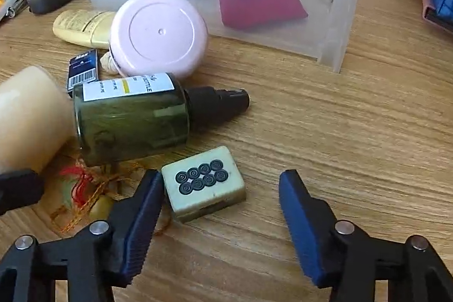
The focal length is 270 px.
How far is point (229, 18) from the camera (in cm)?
19.0
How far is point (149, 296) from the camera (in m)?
0.09
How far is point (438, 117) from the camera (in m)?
0.14
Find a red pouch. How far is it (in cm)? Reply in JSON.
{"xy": [258, 0], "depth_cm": 16.5}
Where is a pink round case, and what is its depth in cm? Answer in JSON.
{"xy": [159, 35], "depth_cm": 14.8}
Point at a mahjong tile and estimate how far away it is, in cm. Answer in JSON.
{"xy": [205, 182], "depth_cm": 11.4}
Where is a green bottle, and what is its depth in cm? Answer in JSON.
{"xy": [138, 118], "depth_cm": 11.1}
